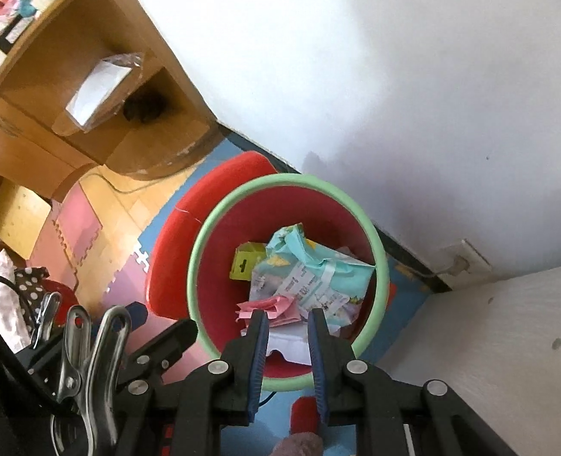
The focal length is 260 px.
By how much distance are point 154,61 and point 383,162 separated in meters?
0.624

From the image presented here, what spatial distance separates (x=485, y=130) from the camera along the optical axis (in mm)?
193

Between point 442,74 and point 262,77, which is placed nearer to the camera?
point 442,74

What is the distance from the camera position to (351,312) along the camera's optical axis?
0.304 meters

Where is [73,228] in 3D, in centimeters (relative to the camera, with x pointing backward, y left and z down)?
(-108.5, 109.7, -2.5)

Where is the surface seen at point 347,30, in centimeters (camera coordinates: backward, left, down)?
(-21.8, -6.8, -21.3)

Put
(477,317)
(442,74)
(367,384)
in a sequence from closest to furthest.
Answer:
(367,384)
(442,74)
(477,317)

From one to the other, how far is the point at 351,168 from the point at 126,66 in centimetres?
70.6

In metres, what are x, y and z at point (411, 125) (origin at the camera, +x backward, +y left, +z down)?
(-0.280, -0.159, -0.129)

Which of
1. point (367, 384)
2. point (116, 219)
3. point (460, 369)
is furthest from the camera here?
point (116, 219)

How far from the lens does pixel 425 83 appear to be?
8.25 inches

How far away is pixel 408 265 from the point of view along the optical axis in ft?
2.208

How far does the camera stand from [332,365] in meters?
0.078

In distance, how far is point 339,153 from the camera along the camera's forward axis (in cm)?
48.2

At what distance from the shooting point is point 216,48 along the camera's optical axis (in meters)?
0.419

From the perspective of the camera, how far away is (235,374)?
0.076 m

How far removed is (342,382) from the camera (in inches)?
2.77

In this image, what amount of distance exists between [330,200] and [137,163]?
2.977ft

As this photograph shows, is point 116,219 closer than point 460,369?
No

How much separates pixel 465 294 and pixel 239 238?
45.3 cm

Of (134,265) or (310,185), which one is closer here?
(310,185)

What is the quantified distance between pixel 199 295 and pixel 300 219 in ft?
0.574

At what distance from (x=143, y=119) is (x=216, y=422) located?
1215 mm
